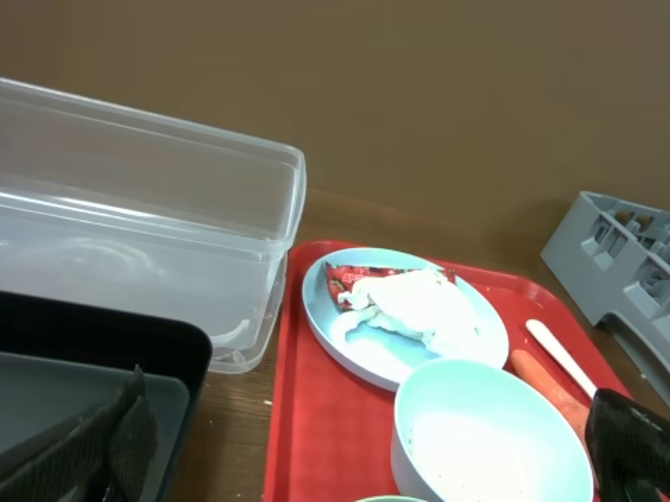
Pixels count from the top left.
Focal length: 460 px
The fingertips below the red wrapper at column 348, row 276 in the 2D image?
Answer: Yes.
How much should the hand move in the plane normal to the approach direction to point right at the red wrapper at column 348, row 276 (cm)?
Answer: You'd move 2.1 centimeters left and 13.2 centimeters down.
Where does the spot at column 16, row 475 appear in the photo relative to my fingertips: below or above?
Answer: In the photo, the spot at column 16, row 475 is below the fingertips.
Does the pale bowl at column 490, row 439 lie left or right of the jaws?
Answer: For the pale bowl at column 490, row 439, it's right.
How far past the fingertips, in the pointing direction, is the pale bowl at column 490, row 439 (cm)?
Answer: Around 14.0 centimeters forward.
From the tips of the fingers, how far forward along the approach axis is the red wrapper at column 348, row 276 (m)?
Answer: I'd say 0.295 meters.
